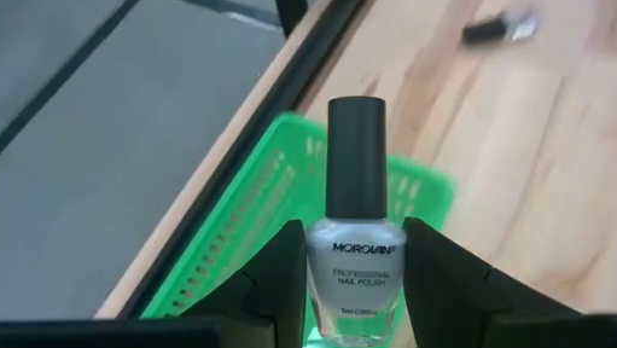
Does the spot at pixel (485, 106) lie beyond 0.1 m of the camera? yes
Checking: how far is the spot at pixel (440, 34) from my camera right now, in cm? Depth: 32.0 cm.
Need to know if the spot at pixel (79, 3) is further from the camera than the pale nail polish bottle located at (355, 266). yes
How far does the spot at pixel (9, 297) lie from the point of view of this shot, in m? About 1.280 m from the camera.
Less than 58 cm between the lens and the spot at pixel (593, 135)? yes
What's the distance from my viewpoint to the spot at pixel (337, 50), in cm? 32.8 cm, roughly.
